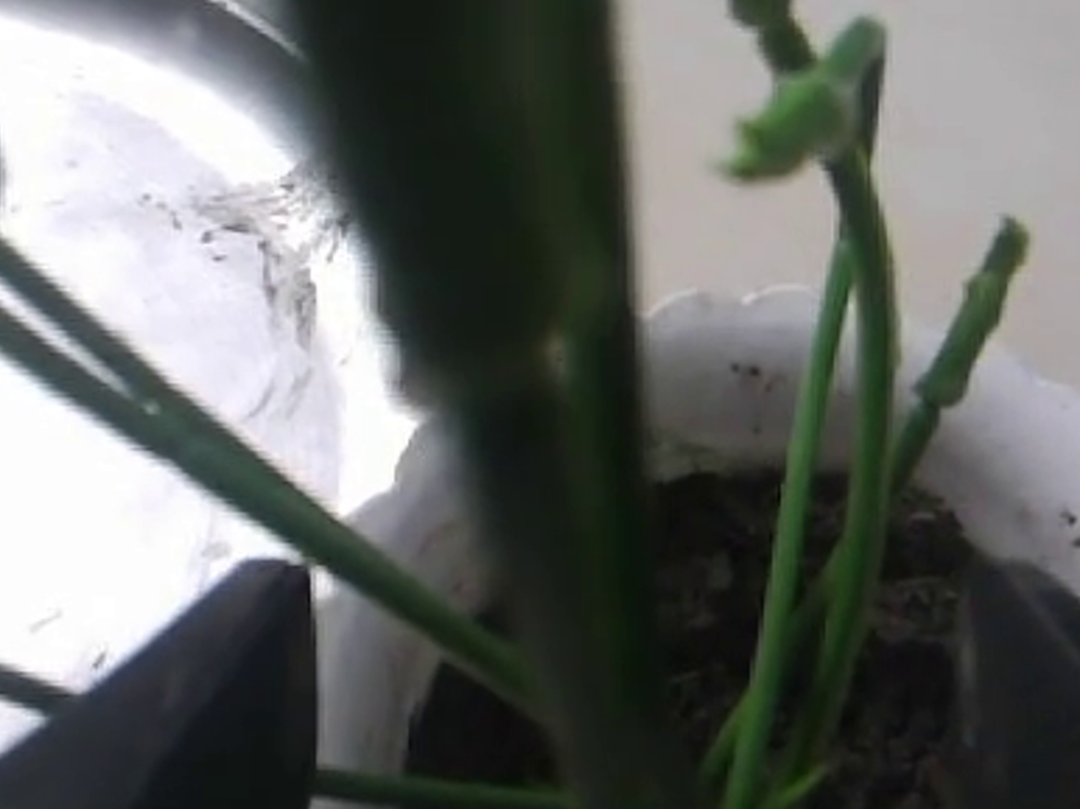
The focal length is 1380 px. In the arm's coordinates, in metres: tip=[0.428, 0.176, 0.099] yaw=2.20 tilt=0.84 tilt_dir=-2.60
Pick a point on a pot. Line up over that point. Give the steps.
Pot: pixel (1028, 463)
Where the gripper would land: (575, 785)
Error right in the picture ≈ 0.059 m
Error up in the picture ≈ 0.040 m
Picture right, in the arm's axes = (cos(yaw), sin(yaw)) = (cos(2.20), sin(2.20)) = (-0.589, 0.808)
Picture up, in the arm's axes = (-sin(yaw), cos(yaw)) = (-0.808, -0.589)
Move = error right · picture right + error up · picture up = 0.059 · (-0.589, 0.808) + 0.040 · (-0.808, -0.589) = (-0.067, 0.024) m
Goal = tip + move = (0.428, 0.176) + (-0.067, 0.024) = (0.361, 0.200) m
Length of the move = √((-0.067)² + 0.024²) = 0.071 m
Lined up to begin with (within 0.02 m)? 0.071 ≥ 0.02, so no
